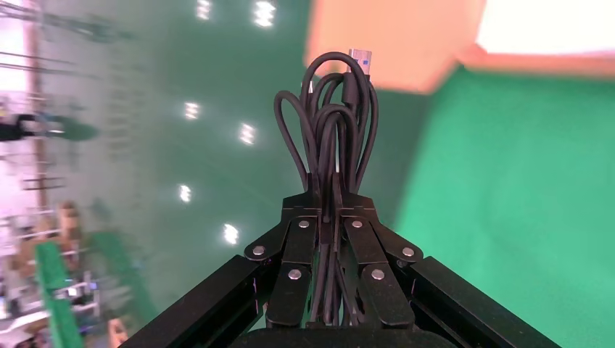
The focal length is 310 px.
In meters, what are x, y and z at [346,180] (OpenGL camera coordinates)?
(0.022, -0.004, -0.155)

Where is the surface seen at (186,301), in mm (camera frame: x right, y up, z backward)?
(-31, -34, -84)

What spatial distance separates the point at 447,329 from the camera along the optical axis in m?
0.089

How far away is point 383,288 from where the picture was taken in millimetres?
86

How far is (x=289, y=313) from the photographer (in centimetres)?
7.8

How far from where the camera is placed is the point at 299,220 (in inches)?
4.91

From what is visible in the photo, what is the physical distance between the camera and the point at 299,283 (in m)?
0.088

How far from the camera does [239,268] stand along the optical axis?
0.317 feet

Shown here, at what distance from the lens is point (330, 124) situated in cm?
14.6

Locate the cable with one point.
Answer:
(331, 123)

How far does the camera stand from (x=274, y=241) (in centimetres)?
11.2
